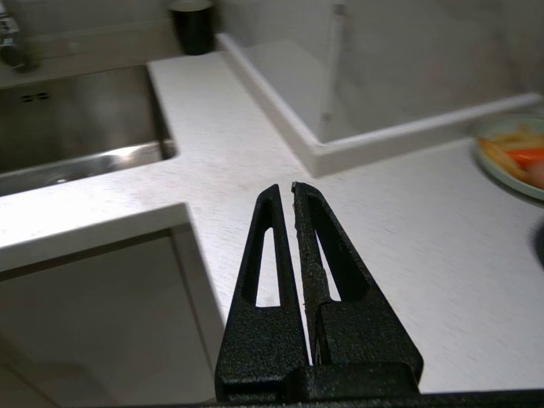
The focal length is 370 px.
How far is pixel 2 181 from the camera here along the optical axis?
0.83m

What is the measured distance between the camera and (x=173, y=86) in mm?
712

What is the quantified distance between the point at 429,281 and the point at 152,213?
0.34 m

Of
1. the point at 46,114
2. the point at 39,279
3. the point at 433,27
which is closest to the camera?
the point at 433,27

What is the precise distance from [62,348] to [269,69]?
58.1cm

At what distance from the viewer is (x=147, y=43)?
0.85 metres

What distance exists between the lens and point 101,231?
455 mm

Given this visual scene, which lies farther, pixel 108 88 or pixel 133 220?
pixel 108 88

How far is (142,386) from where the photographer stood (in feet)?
2.62

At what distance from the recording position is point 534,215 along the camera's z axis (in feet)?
1.51

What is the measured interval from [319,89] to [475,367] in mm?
339

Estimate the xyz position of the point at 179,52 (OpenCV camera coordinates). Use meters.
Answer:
(-0.214, -0.347, 0.834)

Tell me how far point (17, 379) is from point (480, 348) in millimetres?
714

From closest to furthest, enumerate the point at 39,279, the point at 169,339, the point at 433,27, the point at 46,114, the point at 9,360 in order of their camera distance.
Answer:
the point at 433,27, the point at 39,279, the point at 9,360, the point at 169,339, the point at 46,114

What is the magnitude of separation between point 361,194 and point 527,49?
12.90 inches

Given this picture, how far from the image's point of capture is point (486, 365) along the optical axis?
0.32 metres

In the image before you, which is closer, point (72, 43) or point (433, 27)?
point (433, 27)

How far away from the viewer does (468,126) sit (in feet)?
1.87

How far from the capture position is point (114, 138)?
0.89 m

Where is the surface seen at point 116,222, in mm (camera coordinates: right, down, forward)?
(-197, 23, 456)

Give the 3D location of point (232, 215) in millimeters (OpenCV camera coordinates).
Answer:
(-50, 14, 457)

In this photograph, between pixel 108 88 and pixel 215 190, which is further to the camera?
pixel 108 88

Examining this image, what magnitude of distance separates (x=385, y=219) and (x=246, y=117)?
1.001 ft
